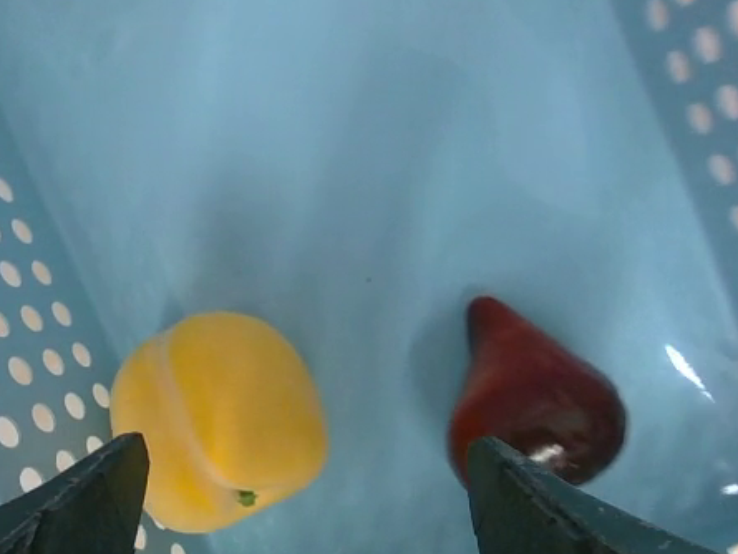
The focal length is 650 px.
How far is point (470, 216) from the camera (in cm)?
20.2
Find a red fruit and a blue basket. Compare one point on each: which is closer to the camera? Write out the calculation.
Red fruit: at (533, 395), depth ≈ 17.1 cm
Blue basket: at (68, 163), depth ≈ 22.4 cm
Comparison: 17.1 < 22.4
Closer: red fruit
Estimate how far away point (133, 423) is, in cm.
18.1
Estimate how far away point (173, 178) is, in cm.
21.8
